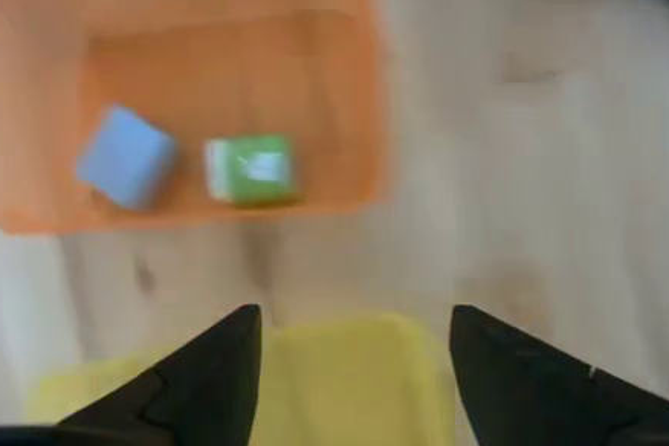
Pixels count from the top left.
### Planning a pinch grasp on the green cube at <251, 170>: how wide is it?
About 4.4 cm across.

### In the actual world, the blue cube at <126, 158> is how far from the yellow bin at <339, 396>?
Approximately 17.1 cm.

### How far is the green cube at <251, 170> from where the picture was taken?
Maybe 24.0 cm.

